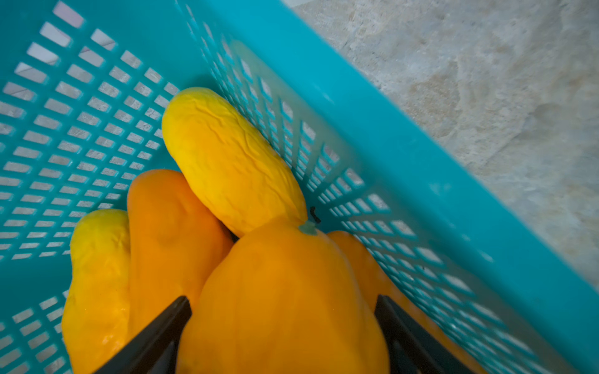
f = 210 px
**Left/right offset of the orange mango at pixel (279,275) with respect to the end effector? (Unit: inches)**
Left: 0.1 in.

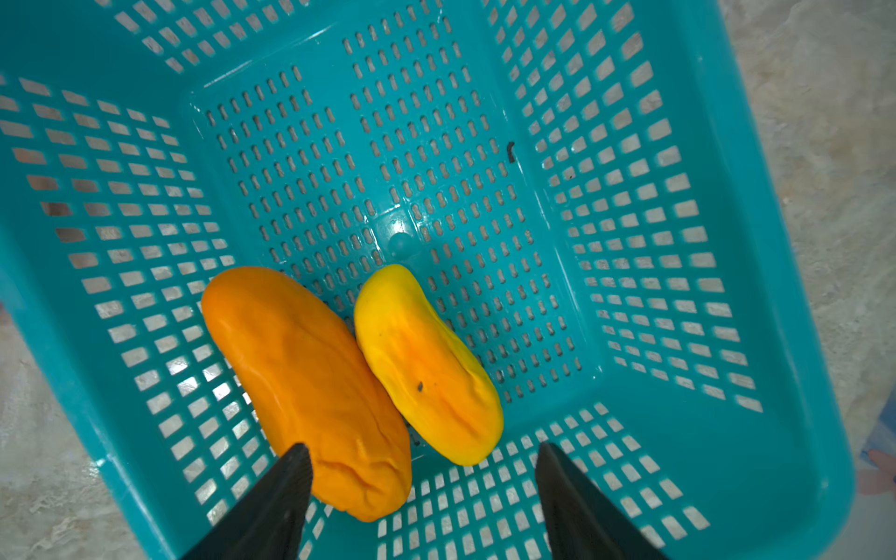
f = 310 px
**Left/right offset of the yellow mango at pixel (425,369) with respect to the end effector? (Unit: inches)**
Left: 0.1 in.

